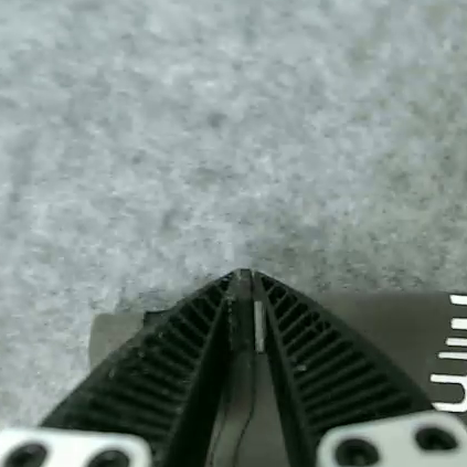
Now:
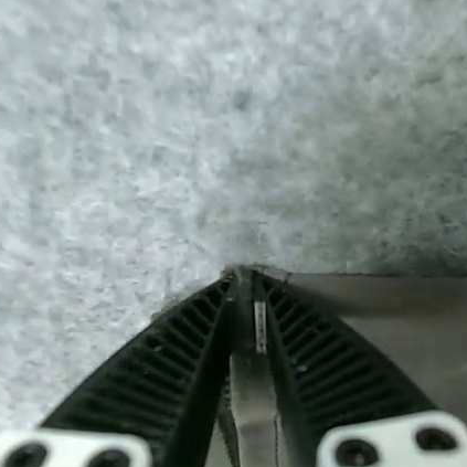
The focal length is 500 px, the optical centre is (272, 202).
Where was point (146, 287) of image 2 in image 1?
[100, 293]
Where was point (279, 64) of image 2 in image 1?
[248, 94]
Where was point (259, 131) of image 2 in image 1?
[225, 146]
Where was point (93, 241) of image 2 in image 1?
[60, 238]
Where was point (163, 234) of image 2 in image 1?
[127, 237]
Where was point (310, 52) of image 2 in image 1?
[269, 86]
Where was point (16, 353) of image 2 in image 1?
out of view
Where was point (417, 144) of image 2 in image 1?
[350, 168]
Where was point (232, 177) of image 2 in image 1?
[197, 184]
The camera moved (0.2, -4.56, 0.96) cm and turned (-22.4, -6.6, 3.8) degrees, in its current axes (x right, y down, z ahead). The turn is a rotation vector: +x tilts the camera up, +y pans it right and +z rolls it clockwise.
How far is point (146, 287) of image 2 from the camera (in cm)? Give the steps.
In image 1: (100, 293)
Lens distortion: small
Corrected for the turn = (100, 293) rotated by (22.4, 6.6, -3.8) degrees = (162, 104)
Disparity in y = 104 - 287 = -183 px
Pixels from centre = 104 - 202 = -98 px
Depth = (focal length * move down - pixels from centre * move ahead) / disparity = (500 * (-4.56) - (-98) * 0.96) / (-183) = (-2280 - (-94.08)) / (-183) = -2185.92 / (-183) = 11.9 cm
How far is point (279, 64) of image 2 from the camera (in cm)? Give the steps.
In image 1: (248, 94)
Lens distortion: small
Corrected for the turn = (248, 94) rotated by (22.4, 6.6, -3.8) degrees = (291, -143)
Disparity in y = -143 - 64 = -207 px
Pixels from centre = -143 - 202 = -345 px
Depth = (focal length * move down - pixels from centre * move ahead) / disparity = (500 * (-4.56) - (-345) * 0.96) / (-207) = (-2280 - (-331.2)) / (-207) = -1948.8 / (-207) = 9.4 cm
